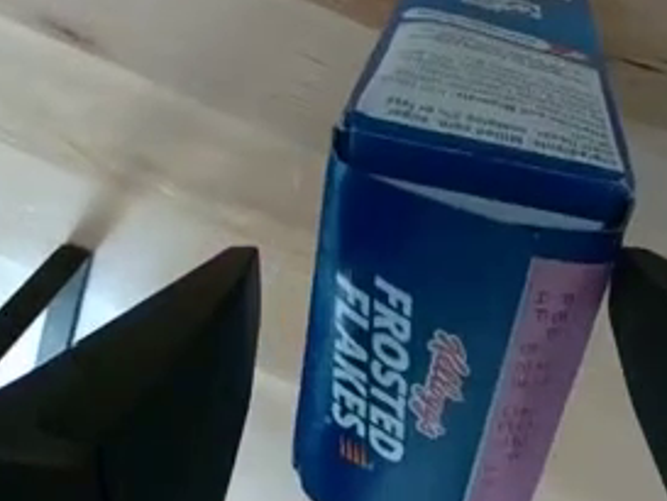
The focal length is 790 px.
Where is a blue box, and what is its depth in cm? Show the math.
Location: (480, 182)
Opposite edges: (323, 211), (601, 297)
Apparent span = √((601 - 323)² + (297 - 211)²) = 291 px
Real span ≈ 3.9 cm
Distance = focal length × real span / apparent span = 790 × 3.9 / 291 = 10.6 cm
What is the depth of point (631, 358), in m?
0.100
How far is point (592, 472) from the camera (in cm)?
27.8
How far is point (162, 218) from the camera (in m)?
0.265
